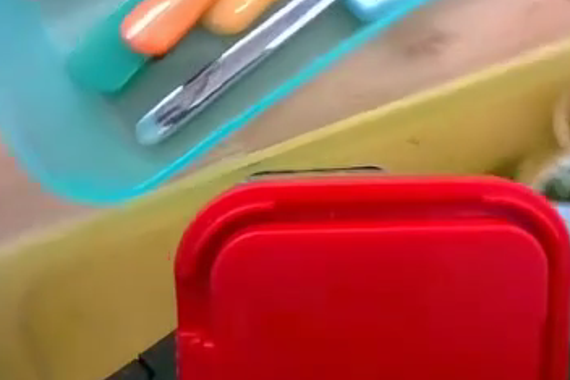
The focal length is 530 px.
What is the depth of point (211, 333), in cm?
6.1
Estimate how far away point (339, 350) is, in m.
0.061
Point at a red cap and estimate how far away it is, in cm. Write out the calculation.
Position in the image: (373, 335)
Edges: (177, 340), (567, 340)
Size in the image = 567 - 177 = 390 px
Physical size ≈ 4.7 cm
Distance = focal length × physical size / size in the image = 530 × 4.7 / 390 = 6.4 cm
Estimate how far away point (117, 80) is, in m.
0.168
